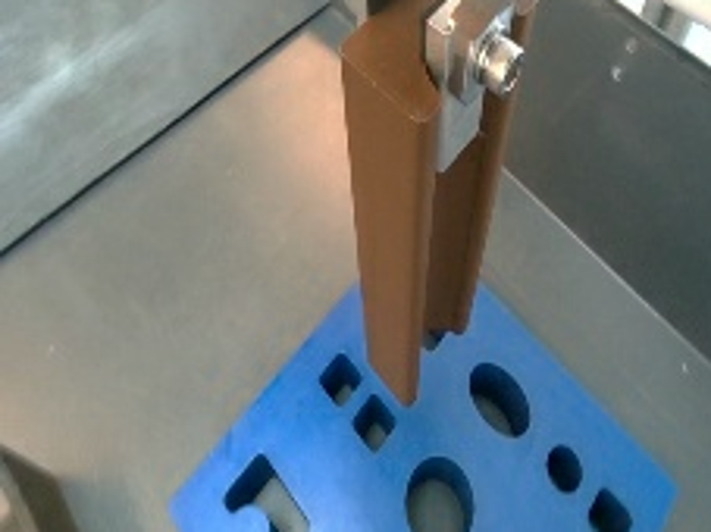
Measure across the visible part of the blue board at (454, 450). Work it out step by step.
Actual size ≈ 28.0 cm
Opposite edges: (214, 450), (643, 450)
Size in the image = 643 - 214 = 429 px
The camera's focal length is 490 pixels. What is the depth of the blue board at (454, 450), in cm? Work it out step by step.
Distance from the camera = focal length · actual size / size in the image = 490 · 28.0 / 429 = 32.0 cm
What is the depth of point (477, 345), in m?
0.35
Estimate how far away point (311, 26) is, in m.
0.57
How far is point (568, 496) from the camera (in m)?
0.31
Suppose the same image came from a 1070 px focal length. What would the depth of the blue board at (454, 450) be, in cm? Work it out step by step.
Distance from the camera = focal length · actual size / size in the image = 1070 · 28.0 / 429 = 69.8 cm
